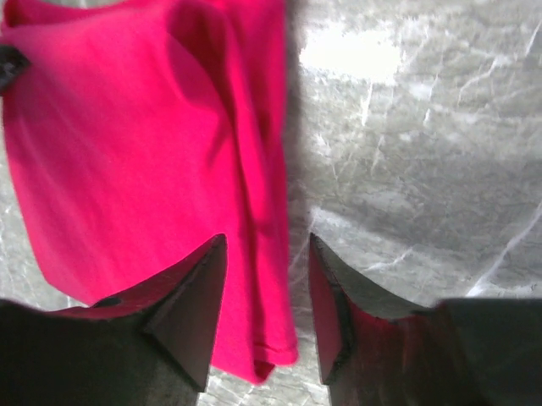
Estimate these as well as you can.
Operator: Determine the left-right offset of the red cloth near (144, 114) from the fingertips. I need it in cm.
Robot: Left 6.3 centimetres.
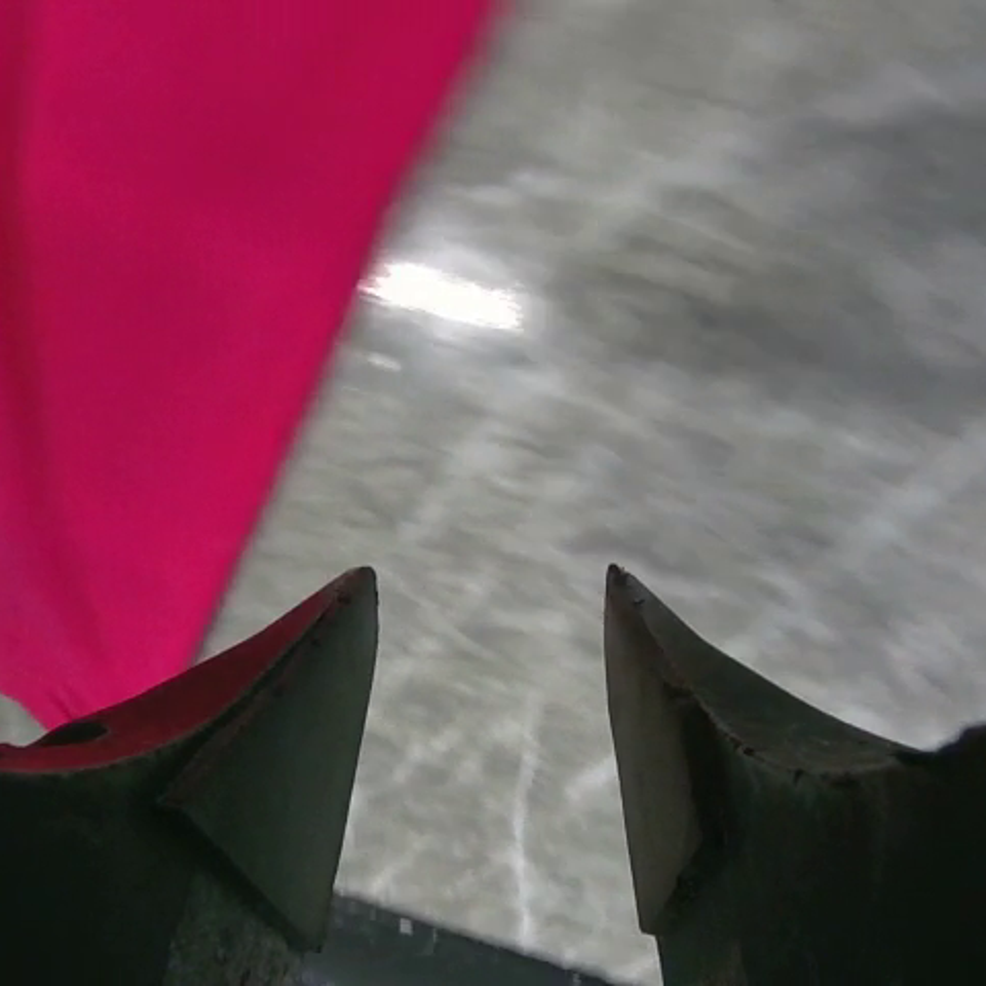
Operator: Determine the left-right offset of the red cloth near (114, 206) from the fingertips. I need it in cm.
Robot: Left 10.6 centimetres.
